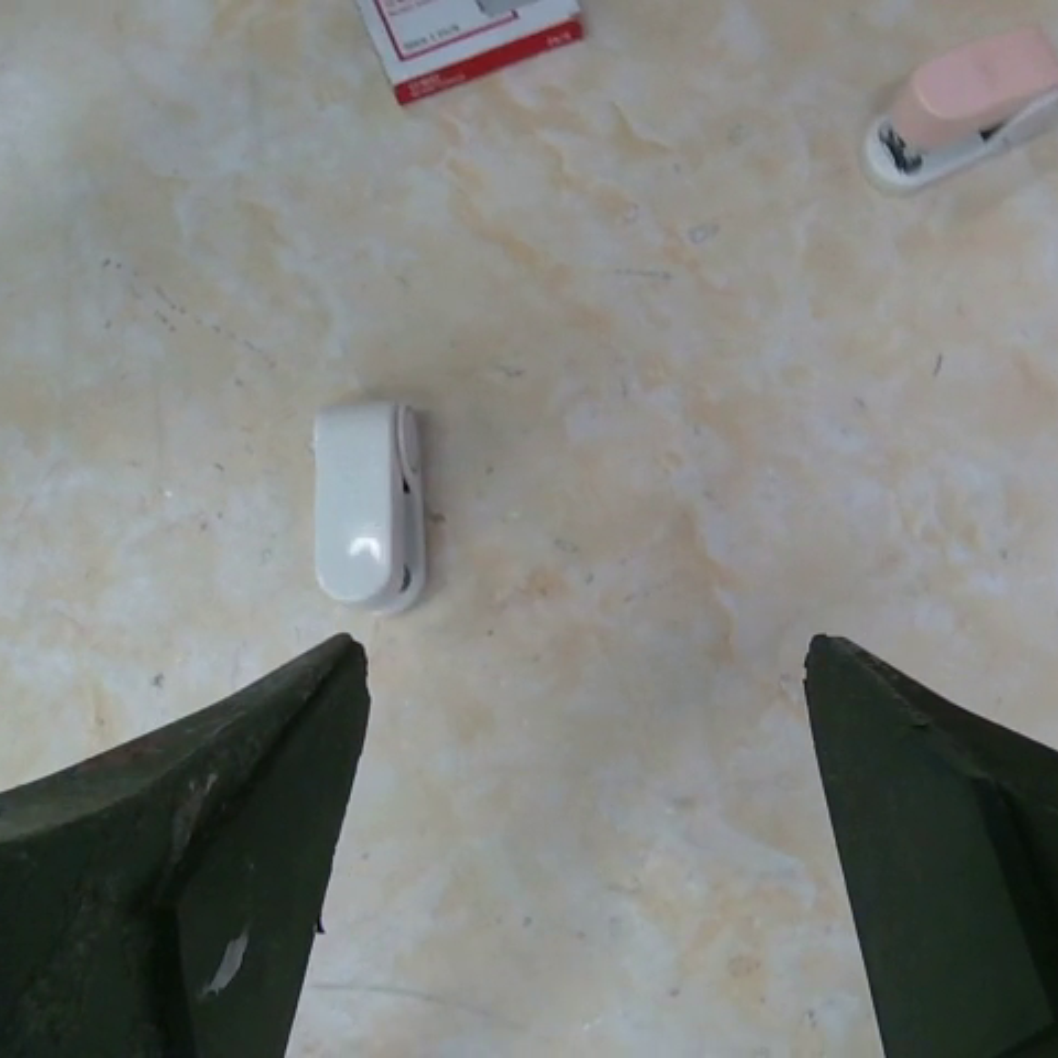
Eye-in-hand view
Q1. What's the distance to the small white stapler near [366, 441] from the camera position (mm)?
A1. 249 mm.

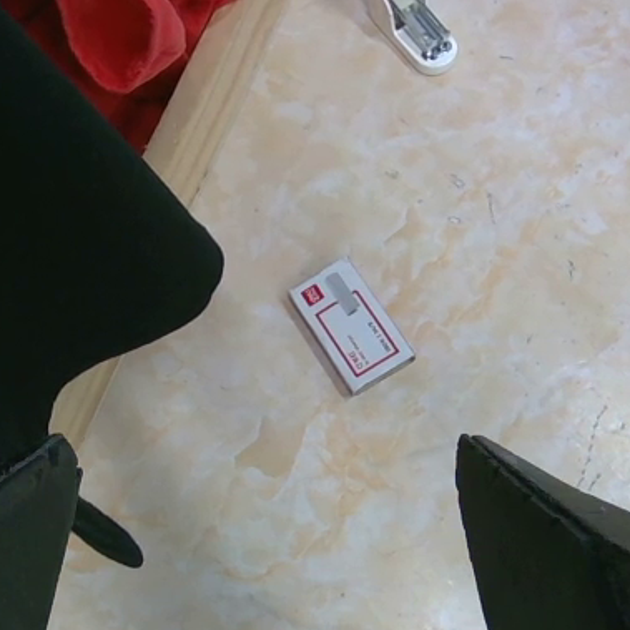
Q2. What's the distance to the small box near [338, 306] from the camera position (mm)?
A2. 353 mm.

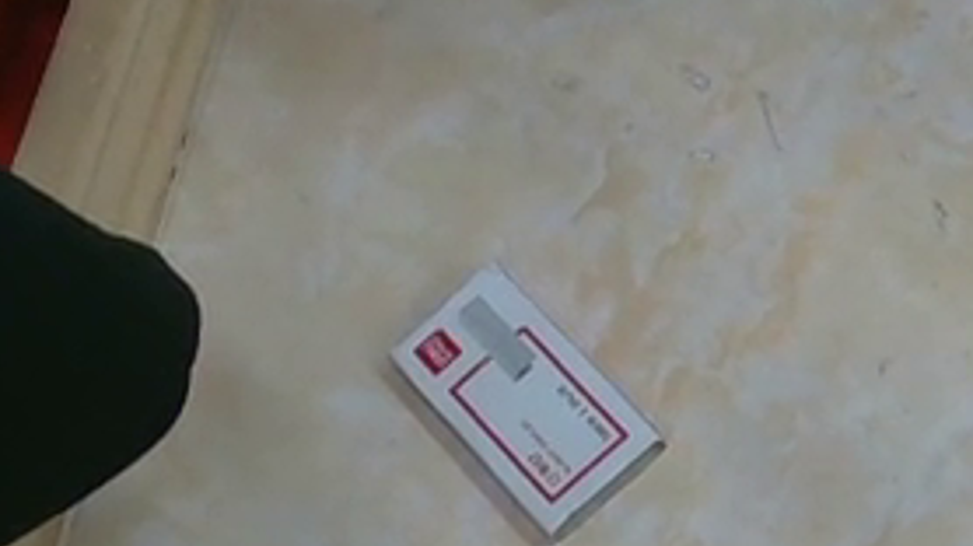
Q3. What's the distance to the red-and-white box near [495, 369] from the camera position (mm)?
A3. 360 mm.

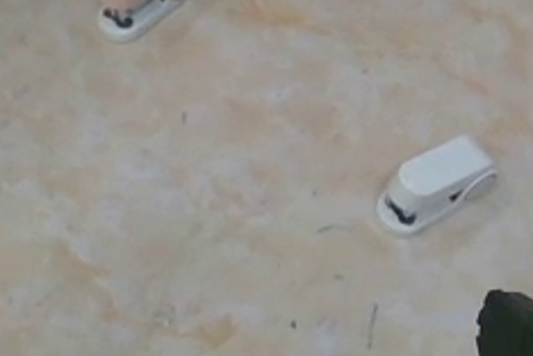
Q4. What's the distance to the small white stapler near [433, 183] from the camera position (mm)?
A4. 440 mm.

